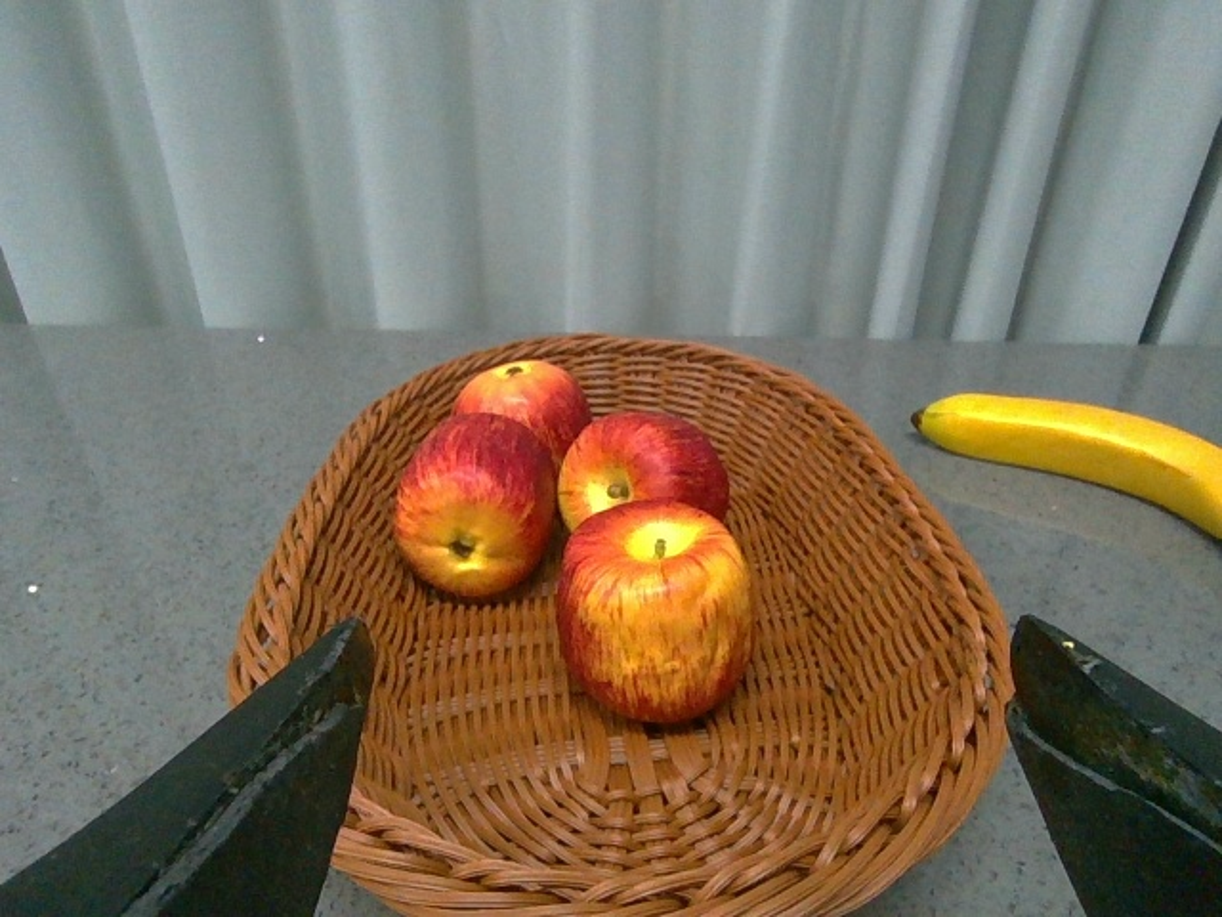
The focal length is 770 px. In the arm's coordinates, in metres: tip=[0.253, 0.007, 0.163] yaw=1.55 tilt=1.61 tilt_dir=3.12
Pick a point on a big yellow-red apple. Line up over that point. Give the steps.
Big yellow-red apple: at (653, 608)
Going straight down, the gripper lands: below the image
Gap right in the image ≈ 0.007 m
Gap up in the image ≈ 0.109 m
Image right, in the arm's axes = (cos(yaw), sin(yaw)) = (cos(1.55), sin(1.55)) = (0.021, 1.000)
Image up, in the arm's axes = (-sin(yaw), cos(yaw)) = (-1.000, 0.021)
Move = gap right × image right + gap up × image up = 0.007 × (0.021, 1.000) + 0.109 × (-1.000, 0.021) = (-0.109, 0.009) m
Goal = tip + move = (0.253, 0.007) + (-0.109, 0.009) = (0.144, 0.016) m
Distance to move = √((-0.109)² + 0.009²) = 0.109 m
Lined up before the move (within 0.02 m)? 0.109 ≥ 0.02, so no
